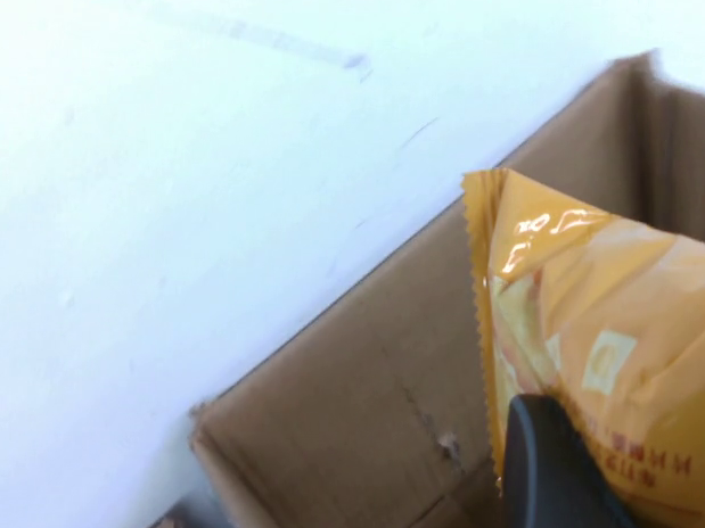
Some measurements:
Prompt: How far back from the lens is the surface at (540,425)?
Response: 9.8 cm.

Prompt: Could you estimate how far the surface at (585,487) is from the camera?
Response: 8.2 cm.

Prompt: Give me the direct distance from the surface at (532,414) to the surface at (402,289).
Response: 20.3 cm.

